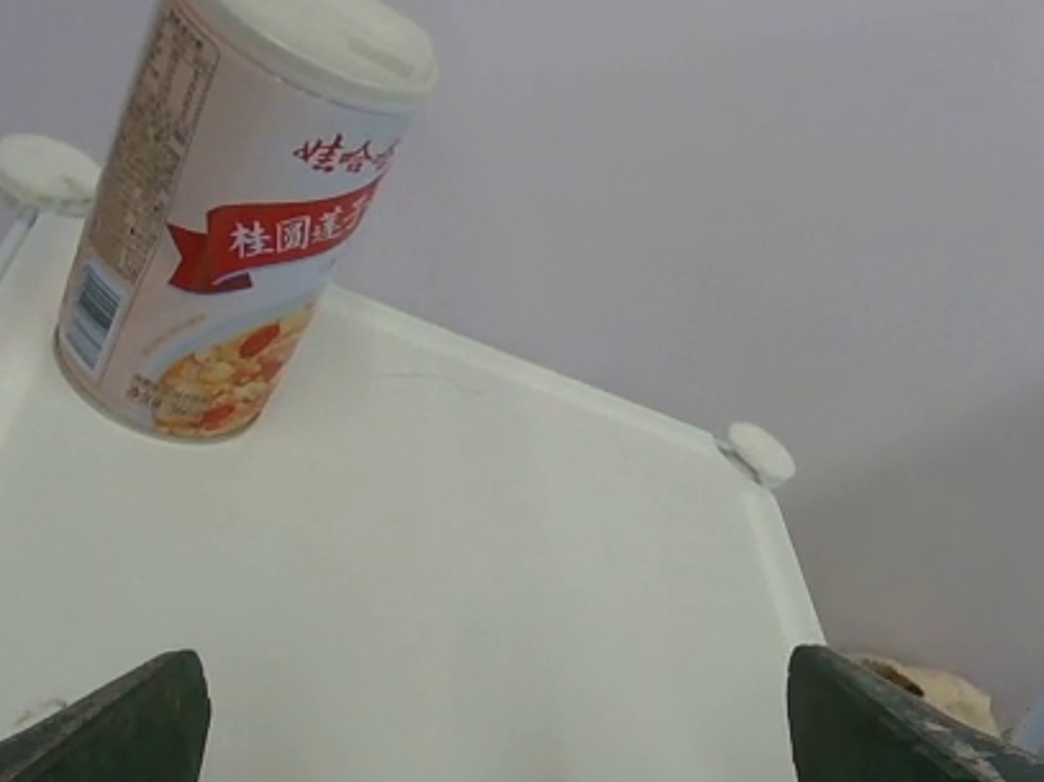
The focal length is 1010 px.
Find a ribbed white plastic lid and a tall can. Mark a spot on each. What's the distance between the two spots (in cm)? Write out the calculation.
Ribbed white plastic lid: at (319, 29), depth ≈ 22.7 cm
Tall can: at (278, 88), depth ≈ 22.1 cm
Gap in the image plane ≈ 1.8 cm
Depth gap = 22.7 - 22.1 = 0.6 cm
Distance = √(gap in the image plane² + depth gap²) = √(1.8² + 0.6²) = 1.9 cm
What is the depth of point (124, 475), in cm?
27.1
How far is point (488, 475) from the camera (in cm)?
35.0
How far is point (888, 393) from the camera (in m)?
0.619
